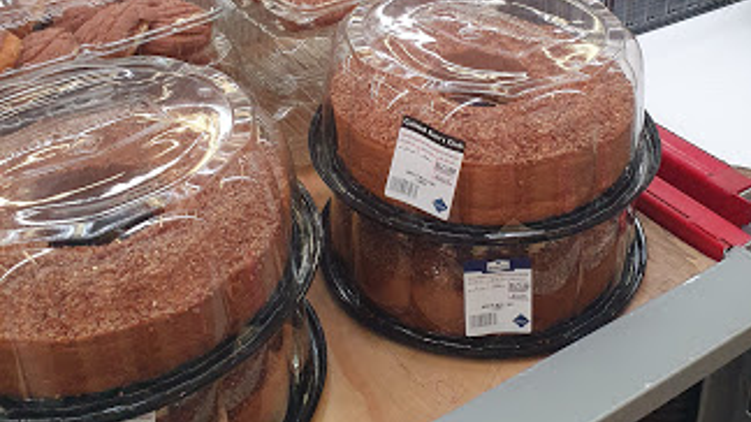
Measured end to end, the black tray @ (467, 230) is approximately 10.4 inches.
The estimated depth of the stacked cake containers @ (483, 163) from the camera is 39.4 inches.
In the real scene, the black tray @ (467, 230) and the clear plastic tray @ (485, 98) are separated by 4.2 inches, point to point.
